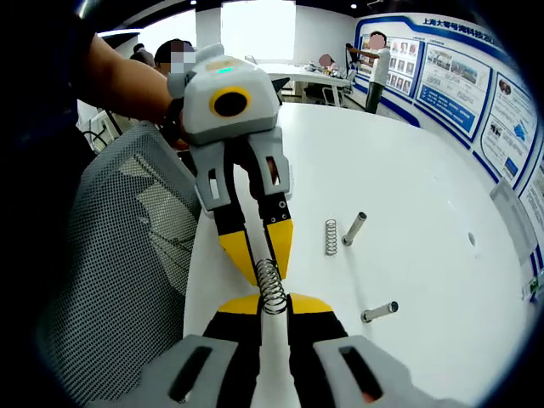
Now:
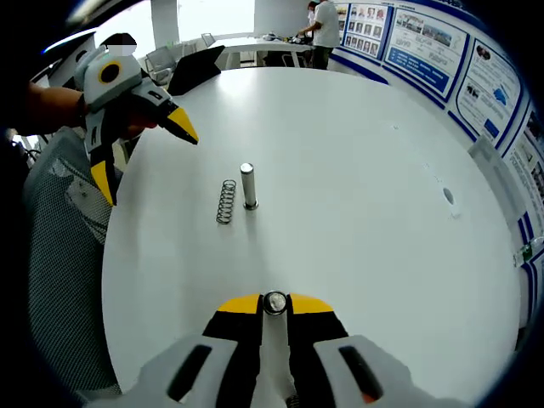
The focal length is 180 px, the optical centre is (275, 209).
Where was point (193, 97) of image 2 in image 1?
hidden
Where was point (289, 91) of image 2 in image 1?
[352, 137]
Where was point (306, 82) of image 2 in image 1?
[362, 128]
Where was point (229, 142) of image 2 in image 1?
[318, 183]
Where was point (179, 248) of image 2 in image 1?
[291, 273]
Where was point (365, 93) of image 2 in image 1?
[409, 141]
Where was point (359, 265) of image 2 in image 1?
[416, 289]
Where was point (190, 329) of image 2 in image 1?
hidden
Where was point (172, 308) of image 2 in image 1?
[285, 324]
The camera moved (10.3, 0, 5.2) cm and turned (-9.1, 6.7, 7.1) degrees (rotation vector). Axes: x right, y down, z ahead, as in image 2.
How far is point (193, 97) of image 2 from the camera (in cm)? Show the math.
In image 1: hidden, so can't triangulate
Estimated depth ≈ 37.2 cm
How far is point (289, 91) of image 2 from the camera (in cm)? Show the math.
In image 1: (352, 137)
Lens distortion: too large to triangulate
Estimated depth ≈ 38.9 cm
